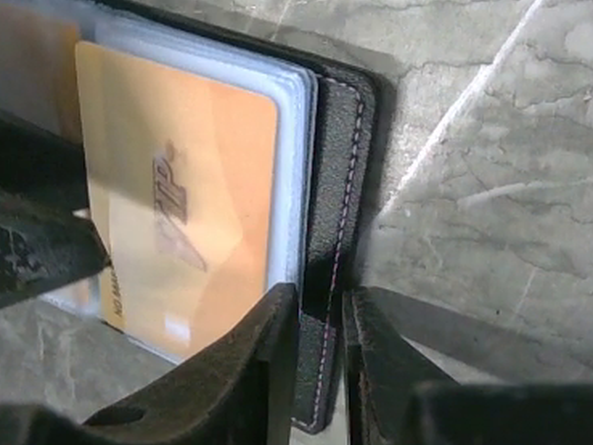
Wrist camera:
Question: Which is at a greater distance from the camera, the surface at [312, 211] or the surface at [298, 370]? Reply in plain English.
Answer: The surface at [298, 370], I'd say.

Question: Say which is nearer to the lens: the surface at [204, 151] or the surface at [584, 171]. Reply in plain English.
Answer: Closer: the surface at [584, 171]

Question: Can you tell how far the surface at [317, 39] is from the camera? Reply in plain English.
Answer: Around 0.130 m.

